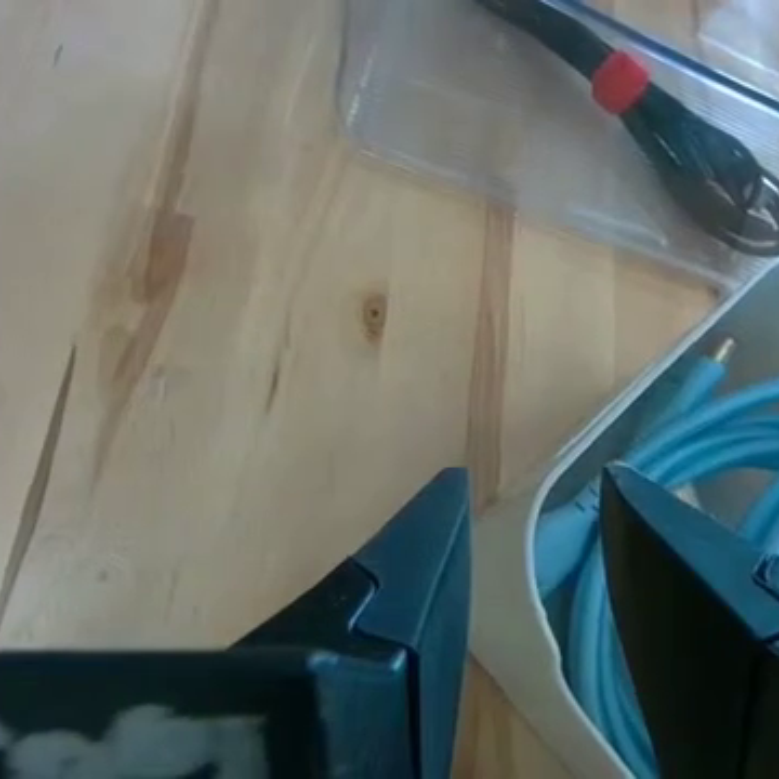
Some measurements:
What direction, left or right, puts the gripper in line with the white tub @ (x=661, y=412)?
Going by the photo, right.

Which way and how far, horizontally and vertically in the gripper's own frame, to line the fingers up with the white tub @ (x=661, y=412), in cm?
It's 4.2 cm to the right and 2.5 cm down in the gripper's frame.

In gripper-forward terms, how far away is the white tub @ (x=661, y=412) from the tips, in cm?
10.0 cm.

